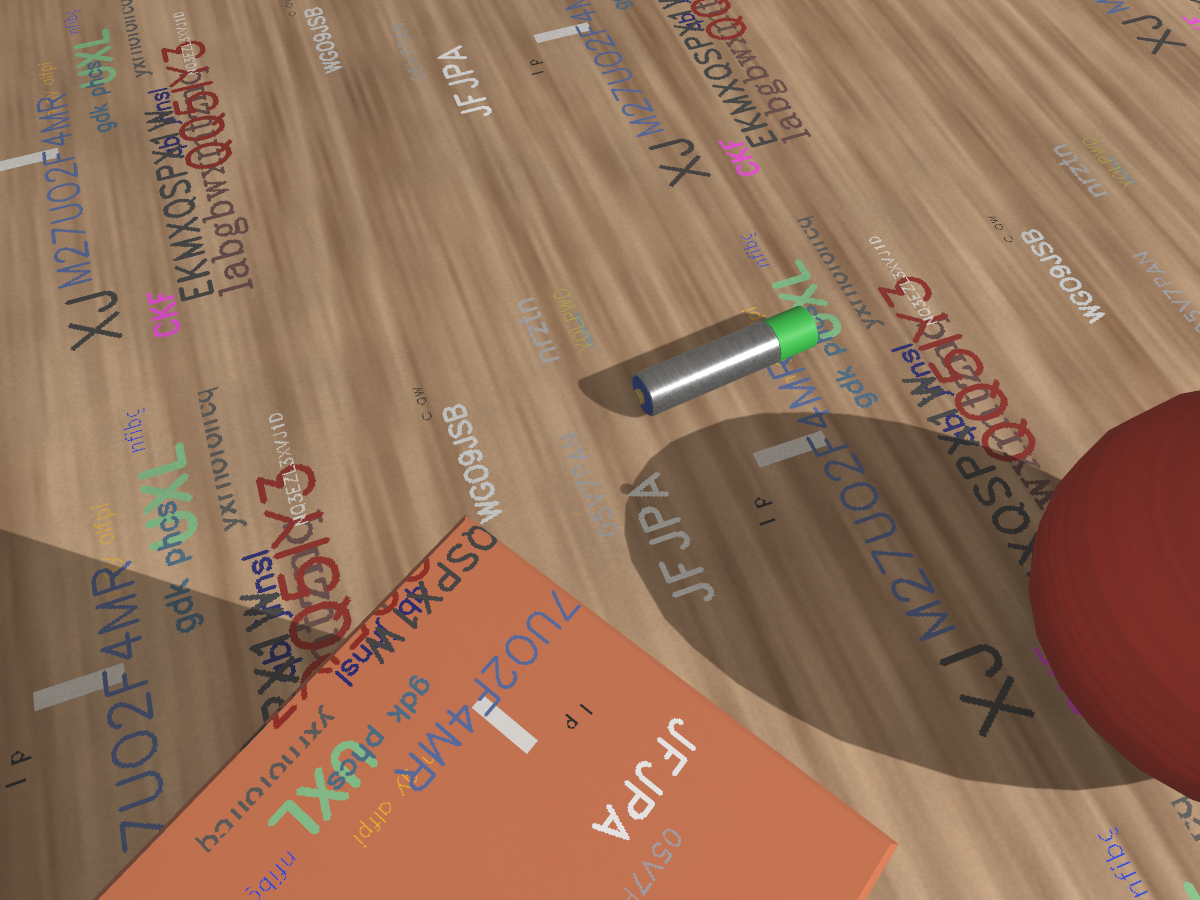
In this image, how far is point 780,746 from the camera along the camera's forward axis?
184mm

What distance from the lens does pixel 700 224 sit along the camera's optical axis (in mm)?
251

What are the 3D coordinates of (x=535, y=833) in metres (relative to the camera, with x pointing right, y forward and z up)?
(-0.007, 0.102, -0.041)

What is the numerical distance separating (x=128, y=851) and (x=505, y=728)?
10.8cm

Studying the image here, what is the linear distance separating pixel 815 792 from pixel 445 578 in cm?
4.9

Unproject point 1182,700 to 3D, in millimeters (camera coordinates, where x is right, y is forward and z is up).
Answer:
(86, 142, -37)

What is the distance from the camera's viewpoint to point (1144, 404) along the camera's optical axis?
0.731ft

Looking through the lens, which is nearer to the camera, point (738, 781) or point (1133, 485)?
point (738, 781)

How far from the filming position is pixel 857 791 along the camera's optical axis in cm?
17.9

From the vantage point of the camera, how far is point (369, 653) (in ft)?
0.367

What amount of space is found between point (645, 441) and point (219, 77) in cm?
17.2

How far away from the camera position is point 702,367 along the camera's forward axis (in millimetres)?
216

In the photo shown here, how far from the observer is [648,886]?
3.91 inches

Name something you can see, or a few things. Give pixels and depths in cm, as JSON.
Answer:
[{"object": "battery", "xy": [724, 360], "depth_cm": 21.7}]

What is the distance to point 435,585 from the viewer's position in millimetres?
116

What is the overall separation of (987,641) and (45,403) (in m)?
0.214

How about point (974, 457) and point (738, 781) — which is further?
point (974, 457)
